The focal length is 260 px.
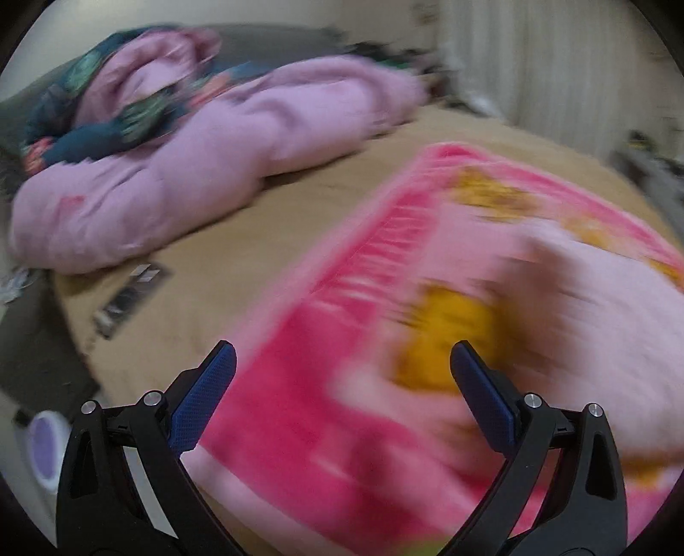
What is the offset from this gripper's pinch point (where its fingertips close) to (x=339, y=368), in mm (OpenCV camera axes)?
(-2, 45, 81)

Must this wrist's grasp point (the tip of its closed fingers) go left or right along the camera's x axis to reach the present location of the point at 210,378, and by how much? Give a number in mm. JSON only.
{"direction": "left", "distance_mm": 50}

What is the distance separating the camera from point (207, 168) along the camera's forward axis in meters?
0.370

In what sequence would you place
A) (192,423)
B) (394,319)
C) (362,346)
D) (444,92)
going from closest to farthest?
(192,423) → (362,346) → (394,319) → (444,92)

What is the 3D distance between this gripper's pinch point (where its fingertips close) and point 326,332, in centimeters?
11.4

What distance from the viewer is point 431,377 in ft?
0.713

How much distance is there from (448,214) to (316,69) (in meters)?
0.588

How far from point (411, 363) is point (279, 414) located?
12.6 centimetres

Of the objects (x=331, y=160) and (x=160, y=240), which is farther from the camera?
(x=331, y=160)

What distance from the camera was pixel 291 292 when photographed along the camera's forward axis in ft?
0.988

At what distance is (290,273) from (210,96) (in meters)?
0.415

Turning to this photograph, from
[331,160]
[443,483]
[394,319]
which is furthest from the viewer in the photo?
[331,160]

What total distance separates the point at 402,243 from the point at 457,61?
8.620 feet

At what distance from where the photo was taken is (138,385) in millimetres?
216

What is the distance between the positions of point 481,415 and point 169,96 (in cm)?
57.0

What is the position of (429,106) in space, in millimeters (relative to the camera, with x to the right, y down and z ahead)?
(572, -1079, 1398)

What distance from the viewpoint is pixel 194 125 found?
0.359 m

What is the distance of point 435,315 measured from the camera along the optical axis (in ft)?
0.889

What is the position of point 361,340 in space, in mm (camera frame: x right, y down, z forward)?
(20, 66, 250)

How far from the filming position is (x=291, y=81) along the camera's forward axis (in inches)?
24.68

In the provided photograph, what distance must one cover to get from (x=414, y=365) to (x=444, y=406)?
50 millimetres

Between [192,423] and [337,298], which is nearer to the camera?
[192,423]

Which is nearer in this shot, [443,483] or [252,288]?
[443,483]

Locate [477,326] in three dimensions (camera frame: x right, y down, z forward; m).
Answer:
(0.148, 0.059, 0.255)

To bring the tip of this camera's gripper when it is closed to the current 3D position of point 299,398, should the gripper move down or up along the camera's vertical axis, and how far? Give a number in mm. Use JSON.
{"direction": "down", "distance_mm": 70}

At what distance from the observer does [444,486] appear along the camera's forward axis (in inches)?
5.14

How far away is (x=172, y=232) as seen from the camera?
387 mm
